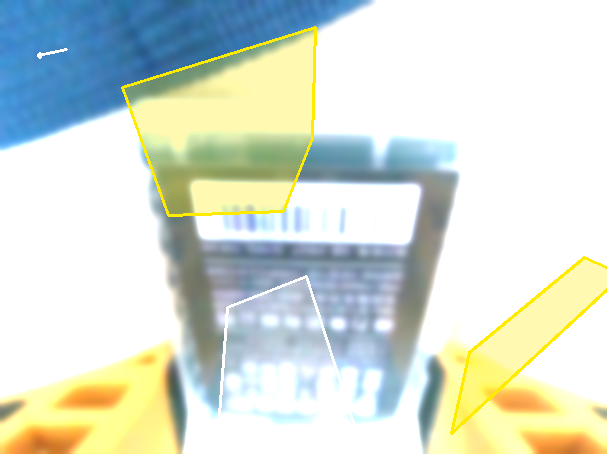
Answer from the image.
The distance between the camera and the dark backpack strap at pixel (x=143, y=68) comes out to 5.7 centimeters.
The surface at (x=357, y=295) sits 6.6 centimeters from the camera.
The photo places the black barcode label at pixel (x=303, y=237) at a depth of 6.0 centimeters.
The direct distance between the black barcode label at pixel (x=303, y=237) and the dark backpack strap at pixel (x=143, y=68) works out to 3.6 centimeters.
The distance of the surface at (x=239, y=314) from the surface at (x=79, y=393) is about 3.5 centimeters.
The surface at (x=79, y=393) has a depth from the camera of 7.1 centimeters.
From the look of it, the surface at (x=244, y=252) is 6.2 centimeters from the camera.
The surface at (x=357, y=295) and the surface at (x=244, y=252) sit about 2.1 centimeters from each other.
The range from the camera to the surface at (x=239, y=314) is 6.9 centimeters.
